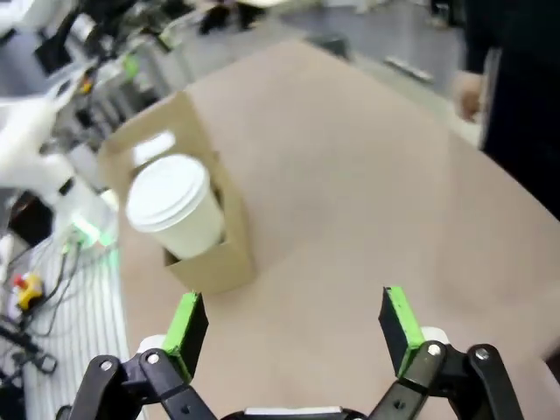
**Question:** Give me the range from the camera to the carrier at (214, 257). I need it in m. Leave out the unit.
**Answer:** 0.365

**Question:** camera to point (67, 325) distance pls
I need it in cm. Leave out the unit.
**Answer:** 62.8

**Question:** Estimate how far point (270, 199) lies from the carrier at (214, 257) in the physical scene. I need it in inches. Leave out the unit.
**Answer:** 6.2

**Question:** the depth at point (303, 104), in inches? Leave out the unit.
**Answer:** 25.0

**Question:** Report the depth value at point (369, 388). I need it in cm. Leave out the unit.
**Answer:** 29.1

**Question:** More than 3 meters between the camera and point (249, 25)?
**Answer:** yep

